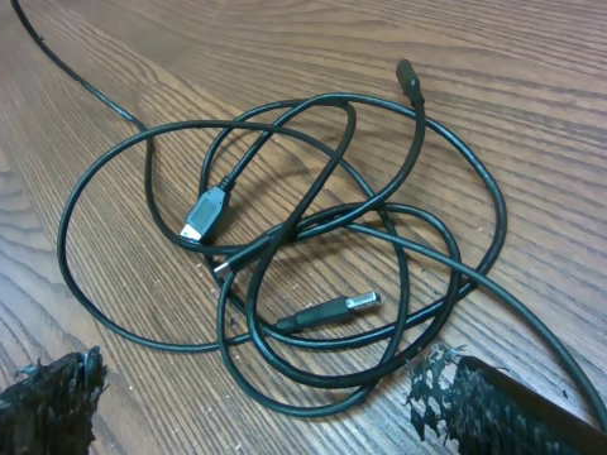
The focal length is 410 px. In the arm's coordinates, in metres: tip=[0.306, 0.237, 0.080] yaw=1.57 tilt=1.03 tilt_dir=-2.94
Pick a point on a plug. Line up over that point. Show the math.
Plug: pixel (205, 214)
Where the gripper would land: (348, 425)
Error right in the picture ≈ -0.070 m
Error up in the picture ≈ 0.108 m
Picture right, in the arm's axes = (cos(yaw), sin(yaw)) = (cos(1.57), sin(1.57)) = (0.001, 1.000)
Picture up, in the arm's axes = (-sin(yaw), cos(yaw)) = (-1.000, 0.001)
Move = error right * picture right + error up * picture up = -0.070 * (0.001, 1.000) + 0.108 * (-1.000, 0.001) = (-0.108, -0.070) m
Target = tip + move = (0.306, 0.237) + (-0.108, -0.070) = (0.198, 0.167) m
Distance to move = sqrt((-0.108)^2 + (-0.070)^2) = 0.129 m
Lined up before moving (within 0.02 m)? 0.129 >= 0.02, so no
